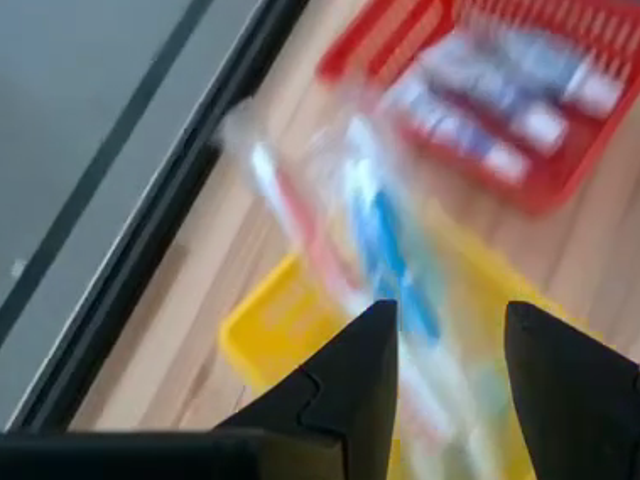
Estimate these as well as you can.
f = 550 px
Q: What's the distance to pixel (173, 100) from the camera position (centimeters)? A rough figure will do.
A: 163 centimeters.
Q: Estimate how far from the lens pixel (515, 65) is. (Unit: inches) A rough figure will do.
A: Its depth is about 12 inches.
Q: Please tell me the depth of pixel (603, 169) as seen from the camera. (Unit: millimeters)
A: Approximately 278 millimeters.
